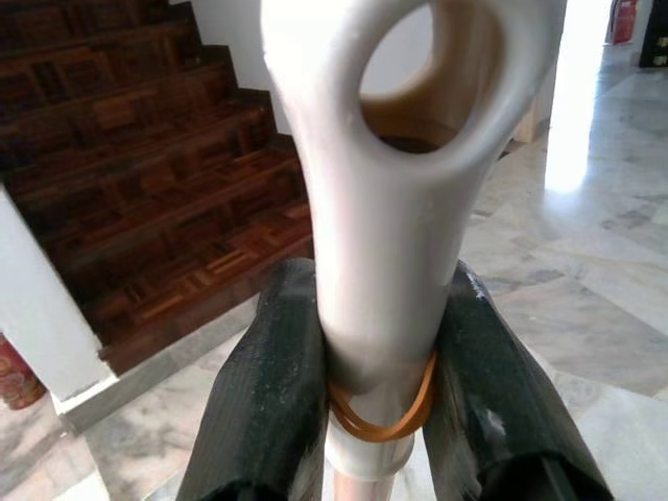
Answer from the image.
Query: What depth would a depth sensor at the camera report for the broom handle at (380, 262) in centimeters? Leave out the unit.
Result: 5.7
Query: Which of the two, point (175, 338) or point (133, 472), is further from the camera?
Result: point (175, 338)
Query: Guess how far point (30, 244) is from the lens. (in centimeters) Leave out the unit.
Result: 86.5
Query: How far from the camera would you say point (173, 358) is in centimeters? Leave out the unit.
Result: 113.9
